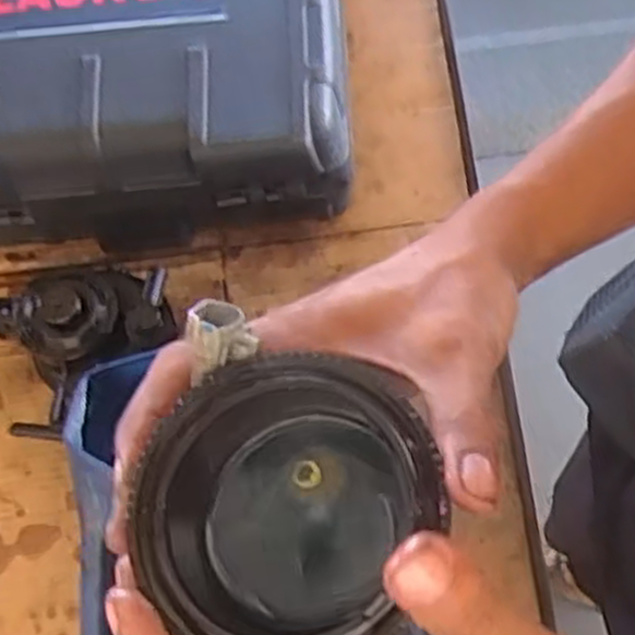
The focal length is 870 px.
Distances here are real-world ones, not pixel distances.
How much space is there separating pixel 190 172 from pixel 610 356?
301mm

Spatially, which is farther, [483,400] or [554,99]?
[554,99]

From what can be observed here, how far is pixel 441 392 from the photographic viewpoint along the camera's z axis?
0.30 metres

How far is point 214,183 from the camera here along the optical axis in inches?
23.38

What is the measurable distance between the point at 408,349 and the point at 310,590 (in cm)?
10.2

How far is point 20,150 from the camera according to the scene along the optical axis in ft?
1.90

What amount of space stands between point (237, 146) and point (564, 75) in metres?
1.20

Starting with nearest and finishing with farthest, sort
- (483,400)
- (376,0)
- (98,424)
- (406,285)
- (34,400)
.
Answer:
1. (483,400)
2. (406,285)
3. (98,424)
4. (34,400)
5. (376,0)

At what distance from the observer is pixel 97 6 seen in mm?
599

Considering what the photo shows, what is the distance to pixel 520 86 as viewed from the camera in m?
1.57

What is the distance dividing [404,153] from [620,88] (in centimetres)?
32.6

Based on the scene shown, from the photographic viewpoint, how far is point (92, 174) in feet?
1.94

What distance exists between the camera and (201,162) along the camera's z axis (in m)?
0.57

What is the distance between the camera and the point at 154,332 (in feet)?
2.01

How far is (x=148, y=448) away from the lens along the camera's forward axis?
11.38 inches

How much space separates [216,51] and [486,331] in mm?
339

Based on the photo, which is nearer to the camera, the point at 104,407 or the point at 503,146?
the point at 104,407

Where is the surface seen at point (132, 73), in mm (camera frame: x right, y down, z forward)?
(-118, -159, 580)

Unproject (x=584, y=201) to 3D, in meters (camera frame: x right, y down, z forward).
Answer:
(0.115, -0.050, 0.361)

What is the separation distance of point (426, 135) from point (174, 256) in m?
0.22

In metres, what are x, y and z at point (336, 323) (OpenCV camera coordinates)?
(0.008, 0.002, 0.326)

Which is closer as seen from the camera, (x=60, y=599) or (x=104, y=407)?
(x=104, y=407)

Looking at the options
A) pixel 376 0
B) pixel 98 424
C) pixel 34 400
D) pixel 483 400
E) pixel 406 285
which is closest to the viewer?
pixel 483 400
